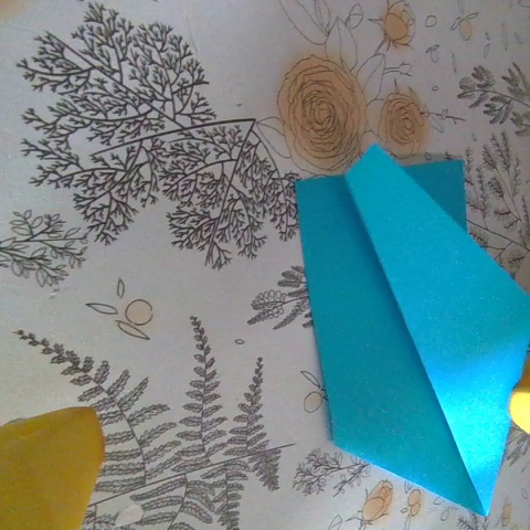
hmm, the cyan-blue paper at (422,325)... left of my hand or right? Answer in JSON. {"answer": "right"}
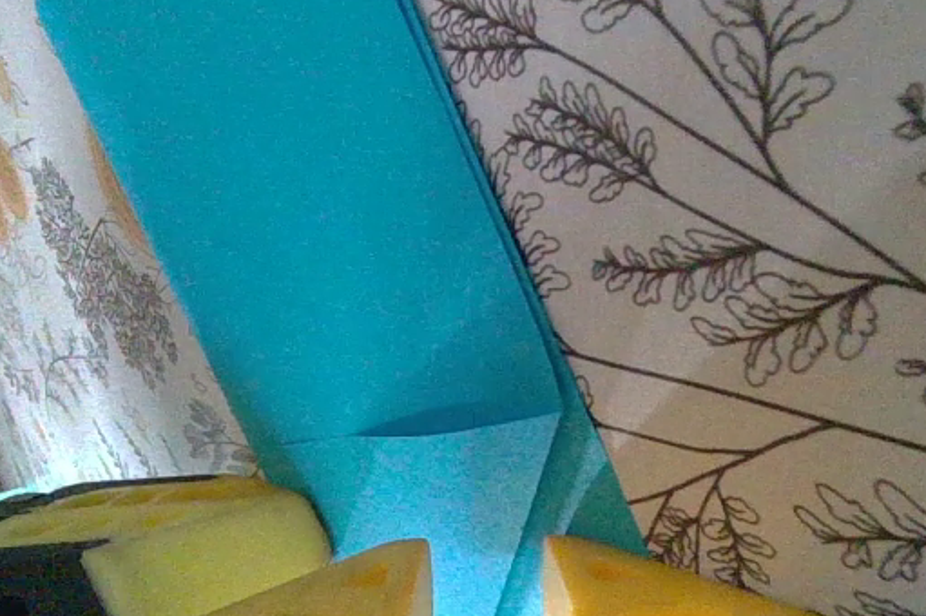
hmm, the cyan-blue paper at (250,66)... left of my hand or right? Answer in JSON. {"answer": "left"}
